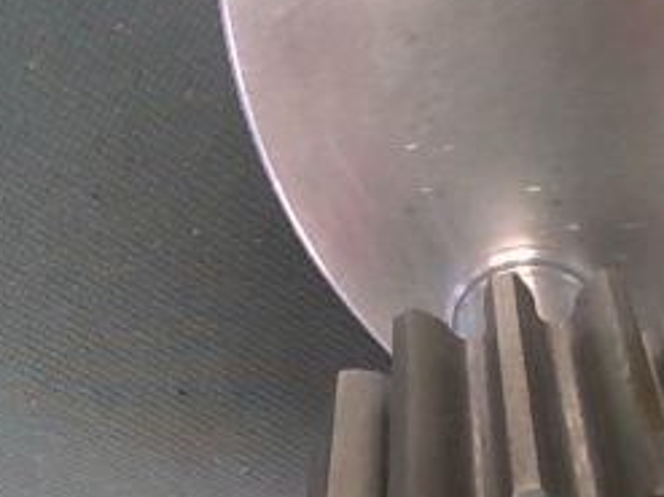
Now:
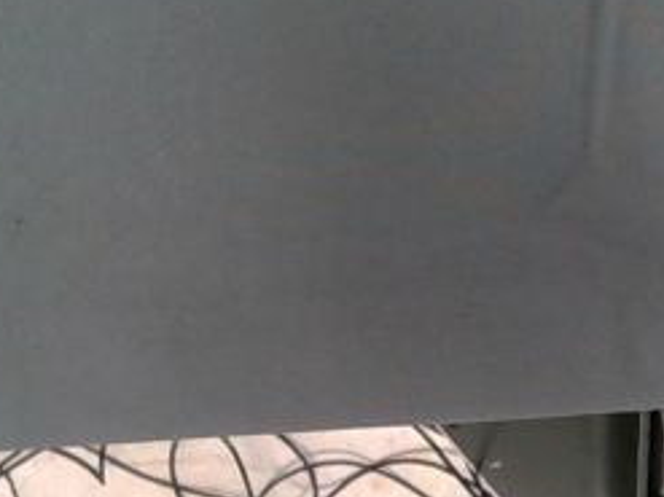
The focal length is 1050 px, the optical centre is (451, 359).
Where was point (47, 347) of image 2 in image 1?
out of view
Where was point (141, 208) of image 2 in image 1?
out of view
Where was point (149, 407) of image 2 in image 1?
out of view
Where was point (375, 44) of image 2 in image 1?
out of view
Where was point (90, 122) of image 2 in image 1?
out of view
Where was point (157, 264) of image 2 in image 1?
out of view
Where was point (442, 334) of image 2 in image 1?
out of view
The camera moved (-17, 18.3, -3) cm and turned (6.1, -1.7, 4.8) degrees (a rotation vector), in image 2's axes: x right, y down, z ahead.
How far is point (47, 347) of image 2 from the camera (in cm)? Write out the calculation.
Match in image 1: out of view, so can't triangulate
Estimated depth ≈ 24.4 cm
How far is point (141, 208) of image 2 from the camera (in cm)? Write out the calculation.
Match in image 1: out of view, so can't triangulate
Estimated depth ≈ 22.7 cm
